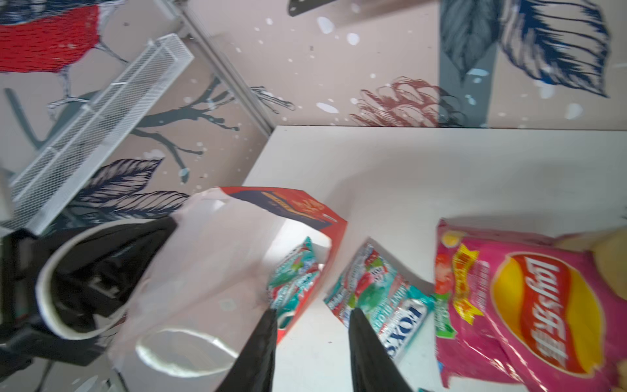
how far is the bagged packet at (371,287) off the gripper centerline, left or right?
(a) 0.099 m right
(b) 0.099 m left
-> a
What is the remaining forward travel for the fingers to reach the bagged packet at (371,287)?
(a) 0.410 m
(b) 0.282 m
(c) 0.194 m
-> c
